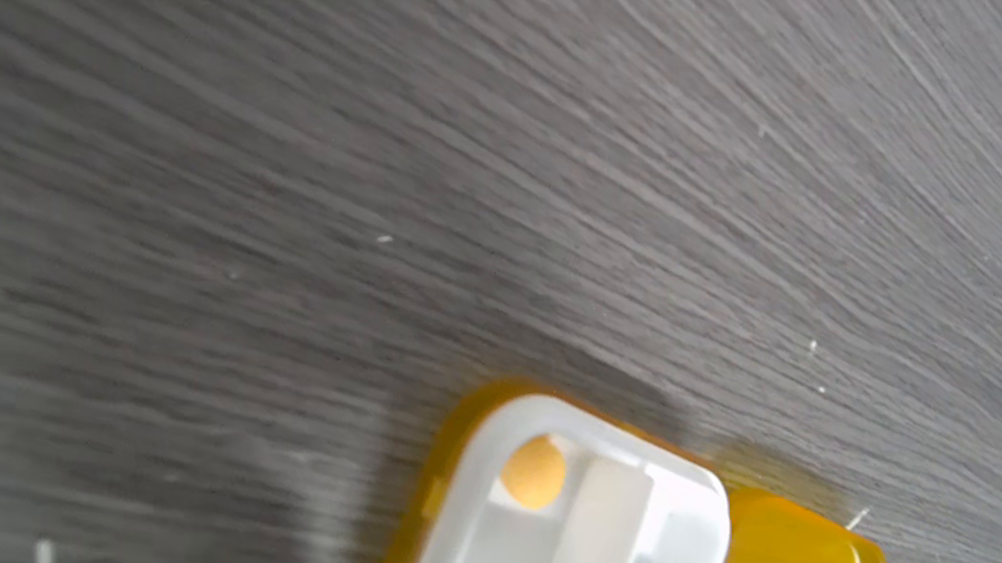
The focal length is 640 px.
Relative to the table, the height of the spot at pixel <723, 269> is 0.000 m.
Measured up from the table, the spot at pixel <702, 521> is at 0.019 m.
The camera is 0.099 m above the table.
